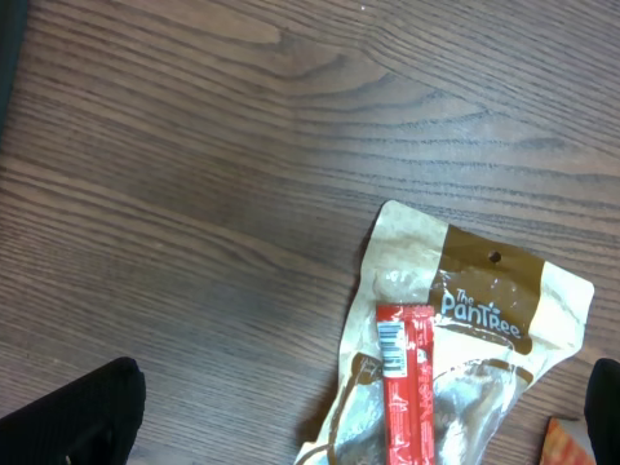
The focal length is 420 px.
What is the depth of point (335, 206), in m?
0.261
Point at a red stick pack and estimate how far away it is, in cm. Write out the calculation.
Pixel: (404, 320)
Opposite edges: (384, 384), (432, 384)
Size in the image = 432 - 384 = 48 px
Real size ~ 2.8 cm
Distance = focal length * real size / size in the image = 420 * 2.8 / 48 = 24.5 cm
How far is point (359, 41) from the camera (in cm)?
24.7
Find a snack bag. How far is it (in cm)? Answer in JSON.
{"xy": [508, 301], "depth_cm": 25.6}
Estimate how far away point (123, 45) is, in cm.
24.0
